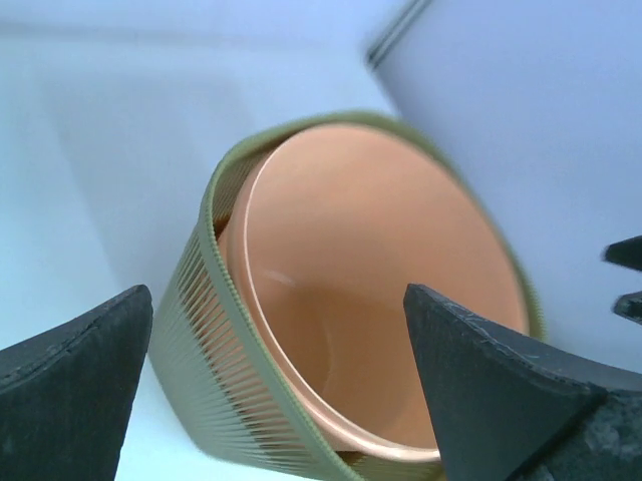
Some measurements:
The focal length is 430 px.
I need to know: is the surface at x=183, y=335 nearer the camera than the surface at x=505, y=114 is? True or false? true
What is the distance between the camera and the surface at x=133, y=151? Answer in centimeters. 56.4
Could you check which is nearer to the camera, the spot at x=357, y=281 or the spot at x=207, y=342? spot at x=207, y=342
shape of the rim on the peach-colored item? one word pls round
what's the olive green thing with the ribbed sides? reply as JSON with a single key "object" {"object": "basket"}
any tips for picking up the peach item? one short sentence Pinch it gently by its exposed rim and pull it straight out along the axis of the green container around it.
